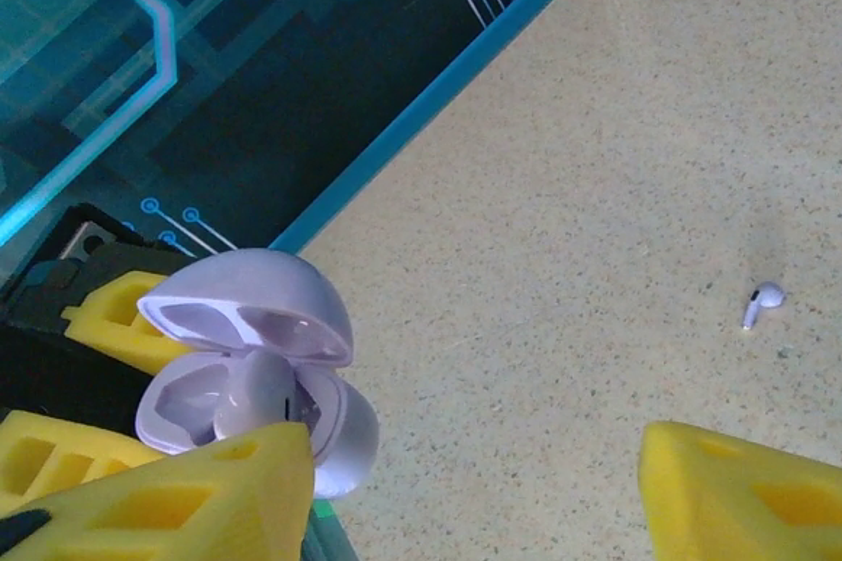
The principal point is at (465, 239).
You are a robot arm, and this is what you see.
Give the coordinates of the case lid relative to where the fingertips meet when the gripper is closed, in mm, camera axes x right, y down, z forward.
(-41, -23, 7)
Estimate the small white earbud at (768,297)'s position minus the fingertip point, component-wise along the camera axes x right, y down, z forward, in mm.
(183, 1, 251)
